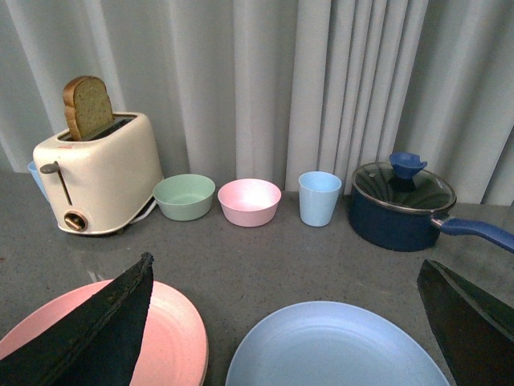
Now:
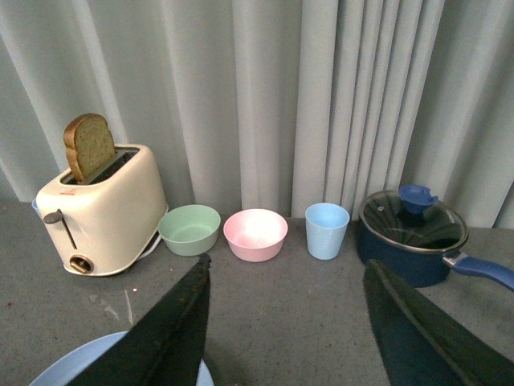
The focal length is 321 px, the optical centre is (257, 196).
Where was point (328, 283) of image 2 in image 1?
[320, 246]
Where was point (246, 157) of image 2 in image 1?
[242, 127]
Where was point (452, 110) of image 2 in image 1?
[442, 82]
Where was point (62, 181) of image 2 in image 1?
[59, 138]
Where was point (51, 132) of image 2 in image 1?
[50, 98]
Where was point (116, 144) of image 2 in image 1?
[114, 111]
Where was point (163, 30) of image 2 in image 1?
out of view
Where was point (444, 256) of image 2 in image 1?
[432, 218]
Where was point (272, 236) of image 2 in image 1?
[266, 203]
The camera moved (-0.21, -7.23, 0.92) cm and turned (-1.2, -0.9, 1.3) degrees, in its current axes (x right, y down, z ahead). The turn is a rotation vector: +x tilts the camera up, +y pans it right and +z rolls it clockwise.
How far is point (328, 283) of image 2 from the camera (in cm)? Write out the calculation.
Same point in image 1: (320, 246)
Lens distortion: small
Corrected for the turn = (320, 246) rotated by (1.2, 0.9, -1.3) degrees = (326, 238)
Shift in y = 238 − 283 = -45 px
Pixels from centre = 238 − 196 = 42 px
Depth = (focal length × move down − pixels from centre × move ahead) / shift = (321 × (-7.23) − 42 × 0.92) / (-45) = (-2320.83 − 38.64) / (-45) = -2359.47 / (-45) = 52.4 cm
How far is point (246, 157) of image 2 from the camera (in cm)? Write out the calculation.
Same point in image 1: (242, 127)
Lens distortion: small
Corrected for the turn = (242, 127) rotated by (1.2, 0.9, -1.3) degrees = (245, 120)
Shift in y = 120 − 157 = -37 px
Pixels from centre = 120 − 196 = -76 px
Depth = (focal length × move down − pixels from centre × move ahead) / shift = (321 × (-7.23) − (-76) × 0.92) / (-37) = (-2320.83 − (-69.92)) / (-37) = -2250.91 / (-37) = 60.8 cm
